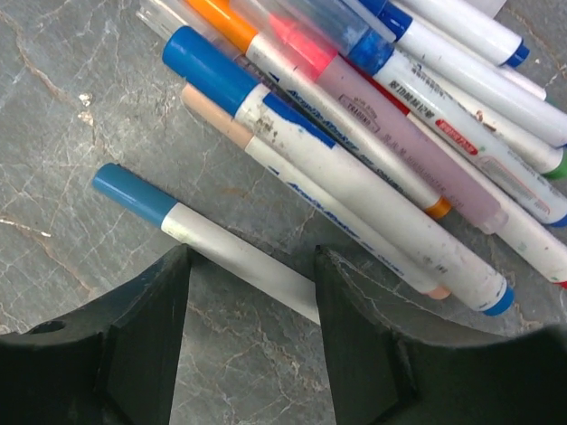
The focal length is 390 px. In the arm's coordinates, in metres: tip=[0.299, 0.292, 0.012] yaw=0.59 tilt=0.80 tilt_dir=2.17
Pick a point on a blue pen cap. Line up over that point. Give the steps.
Blue pen cap: pixel (192, 58)
Where the gripper would land: (251, 253)
Offset right in the picture ≈ -0.019 m
Offset up in the picture ≈ 0.067 m
Picture right, in the arm's axes = (cos(yaw), sin(yaw)) = (cos(0.59), sin(0.59)) = (0.831, 0.556)
Picture up, in the arm's axes = (-sin(yaw), cos(yaw)) = (-0.556, 0.831)
Move = offset right × picture right + offset up × picture up = -0.019 × (0.831, 0.556) + 0.067 × (-0.556, 0.831) = (-0.053, 0.045) m
Goal = tip + move = (0.299, 0.292) + (-0.053, 0.045) = (0.246, 0.337) m
Length of the move = √((-0.053)² + 0.045²) = 0.070 m
Lined up before the move (within 0.02 m)? 0.070 ≥ 0.02, so no
